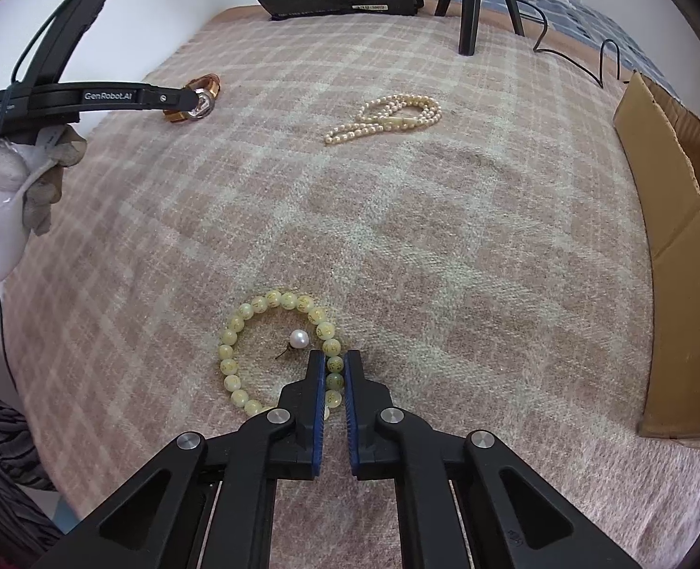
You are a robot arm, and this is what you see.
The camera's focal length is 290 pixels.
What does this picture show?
It shows robotic-style grippers working among beaded and pearl jewelry laid out on a checked cloth, with a cardboard box at the side.
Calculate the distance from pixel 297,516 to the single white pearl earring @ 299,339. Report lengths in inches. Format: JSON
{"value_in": 3.2}
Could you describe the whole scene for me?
A black two-fingered gripper reaches over a checked, brownish-pink cloth, with its jaws on either side of a pale yellow-green beaded bracelet. A small white pearl piece lies inside the bracelet, and a string of pearl-like beads rests farther back. A second black device holds a coppery, ring-shaped item at the left, and part of a cardboard box stands at the right.
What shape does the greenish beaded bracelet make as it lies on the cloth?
A rough circle
